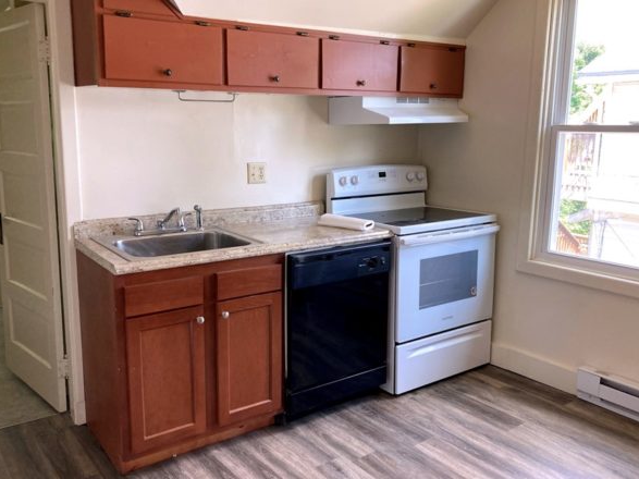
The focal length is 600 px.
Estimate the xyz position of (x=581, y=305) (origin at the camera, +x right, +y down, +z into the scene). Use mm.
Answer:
(1378, 346, 3146)

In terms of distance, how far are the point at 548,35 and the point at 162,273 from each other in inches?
89.7

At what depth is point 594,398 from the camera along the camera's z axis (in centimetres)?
308

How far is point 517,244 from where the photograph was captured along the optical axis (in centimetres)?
339

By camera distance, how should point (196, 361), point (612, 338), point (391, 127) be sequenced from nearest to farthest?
point (196, 361) → point (612, 338) → point (391, 127)

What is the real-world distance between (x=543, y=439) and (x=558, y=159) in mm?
1429

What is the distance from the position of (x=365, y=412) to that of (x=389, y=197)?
1.32 meters

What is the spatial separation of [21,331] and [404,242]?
2.10 meters

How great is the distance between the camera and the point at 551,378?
331 centimetres

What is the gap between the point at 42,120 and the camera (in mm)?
2639

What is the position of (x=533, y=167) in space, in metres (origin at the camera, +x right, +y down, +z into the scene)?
(1.16, -0.39, 3.23)

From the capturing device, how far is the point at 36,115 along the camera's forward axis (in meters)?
2.67

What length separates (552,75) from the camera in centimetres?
312

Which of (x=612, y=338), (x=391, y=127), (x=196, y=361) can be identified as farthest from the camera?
(x=391, y=127)

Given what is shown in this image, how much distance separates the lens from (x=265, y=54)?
2773 millimetres

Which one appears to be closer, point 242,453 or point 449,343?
point 242,453

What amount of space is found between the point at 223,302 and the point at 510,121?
1.91 metres

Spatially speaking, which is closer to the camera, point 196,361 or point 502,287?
point 196,361

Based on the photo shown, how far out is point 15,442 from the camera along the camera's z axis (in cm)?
268

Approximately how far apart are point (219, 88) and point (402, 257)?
48.1 inches

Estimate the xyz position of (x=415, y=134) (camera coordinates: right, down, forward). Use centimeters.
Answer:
(62, -68, 390)

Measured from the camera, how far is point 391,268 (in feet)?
10.1

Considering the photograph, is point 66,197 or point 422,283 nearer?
point 66,197
